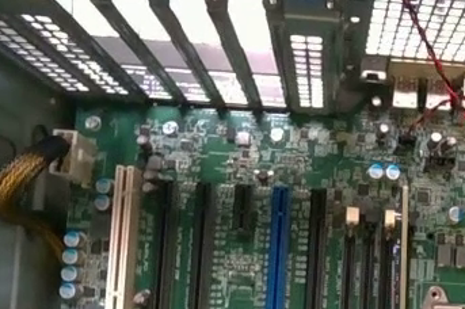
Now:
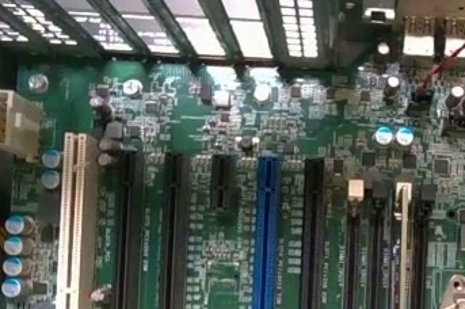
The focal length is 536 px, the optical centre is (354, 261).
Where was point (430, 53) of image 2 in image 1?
[414, 105]
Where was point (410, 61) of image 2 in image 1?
[398, 111]
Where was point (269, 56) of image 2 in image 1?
[283, 105]
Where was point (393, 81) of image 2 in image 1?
[384, 128]
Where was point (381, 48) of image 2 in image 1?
[375, 100]
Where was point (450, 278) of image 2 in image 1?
[429, 289]
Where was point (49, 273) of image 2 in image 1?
[97, 279]
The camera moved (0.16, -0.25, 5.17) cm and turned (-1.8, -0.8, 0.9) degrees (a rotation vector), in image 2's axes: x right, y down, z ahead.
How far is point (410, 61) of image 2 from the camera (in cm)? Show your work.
In image 1: (398, 111)
Lens distortion: small
Without the rotation = (398, 111) rotated by (1.8, 0.8, -0.9) degrees = (403, 92)
Shift in y = 92 - 61 = 31 px
Pixels from centre = 92 - 261 = -169 px
Depth = (focal length * move down - pixels from centre * move ahead) / shift = (536 * (-0.25) - (-169) * 5.17) / 31 = (-134 - (-873.73)) / 31 = 739.73 / 31 = 23.9 cm
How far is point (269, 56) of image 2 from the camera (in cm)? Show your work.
In image 1: (283, 105)
Lens distortion: small
Without the rotation = (283, 105) rotated by (1.8, 0.8, -0.9) degrees = (287, 88)
Shift in y = 88 - 56 = 32 px
Pixels from centre = 88 - 261 = -173 px
Depth = (focal length * move down - pixels from centre * move ahead) / shift = (536 * (-0.25) - (-173) * 5.17) / 32 = (-134 - (-894.41)) / 32 = 760.41 / 32 = 23.8 cm
